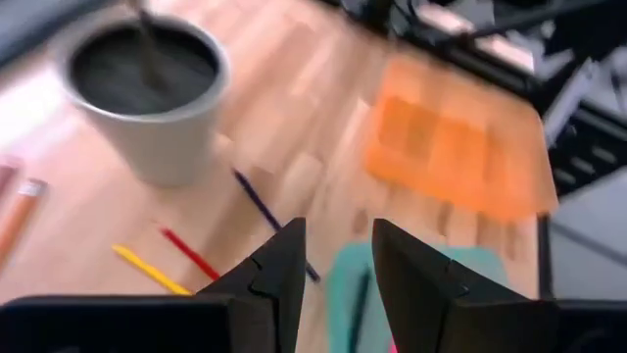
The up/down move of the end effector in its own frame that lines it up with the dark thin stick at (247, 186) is 3.4 in down.
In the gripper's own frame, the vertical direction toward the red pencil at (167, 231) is down.
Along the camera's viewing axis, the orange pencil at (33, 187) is 12.9 in out.
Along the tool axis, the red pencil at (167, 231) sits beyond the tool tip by 7.9 in.
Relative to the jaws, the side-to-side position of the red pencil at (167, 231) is 6.7 in to the left.
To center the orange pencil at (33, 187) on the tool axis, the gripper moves 12.0 in to the left and 2.6 in down.
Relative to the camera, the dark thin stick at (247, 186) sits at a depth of 15.3 in.
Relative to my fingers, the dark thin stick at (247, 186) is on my left.
